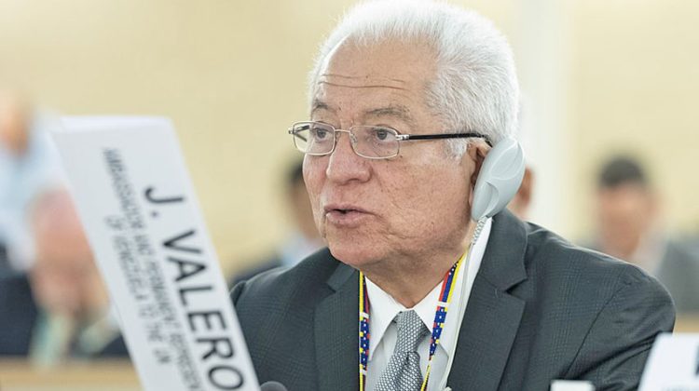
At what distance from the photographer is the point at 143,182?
122 inches

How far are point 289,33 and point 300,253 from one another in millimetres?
4295

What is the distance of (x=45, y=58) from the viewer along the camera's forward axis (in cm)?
1691

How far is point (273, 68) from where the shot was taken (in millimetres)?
16891

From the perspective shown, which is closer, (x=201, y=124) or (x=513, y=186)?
(x=513, y=186)

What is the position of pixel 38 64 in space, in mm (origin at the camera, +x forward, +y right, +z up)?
(16906, -2146, 904)

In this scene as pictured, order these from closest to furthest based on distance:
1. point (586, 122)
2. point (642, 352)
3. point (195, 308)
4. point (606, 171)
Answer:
point (195, 308) < point (642, 352) < point (606, 171) < point (586, 122)

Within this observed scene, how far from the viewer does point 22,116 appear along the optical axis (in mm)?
16750

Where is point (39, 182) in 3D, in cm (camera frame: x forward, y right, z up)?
(1642, -208, 8)

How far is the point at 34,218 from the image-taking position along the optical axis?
12.4 metres

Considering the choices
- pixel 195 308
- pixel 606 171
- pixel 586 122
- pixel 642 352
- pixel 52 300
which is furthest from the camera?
pixel 586 122

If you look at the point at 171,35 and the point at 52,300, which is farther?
the point at 171,35

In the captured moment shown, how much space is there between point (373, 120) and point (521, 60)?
7.89 metres

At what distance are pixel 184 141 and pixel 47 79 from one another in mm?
1037

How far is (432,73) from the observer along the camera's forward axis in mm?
4547

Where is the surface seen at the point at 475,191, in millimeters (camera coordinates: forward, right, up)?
(4582, 236, 8)

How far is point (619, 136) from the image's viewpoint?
16.3 meters

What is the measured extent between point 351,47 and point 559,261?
58cm

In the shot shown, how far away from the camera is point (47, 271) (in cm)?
1107

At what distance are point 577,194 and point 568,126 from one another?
0.46 metres

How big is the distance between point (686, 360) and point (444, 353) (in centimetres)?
158

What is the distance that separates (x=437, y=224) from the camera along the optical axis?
4633 mm
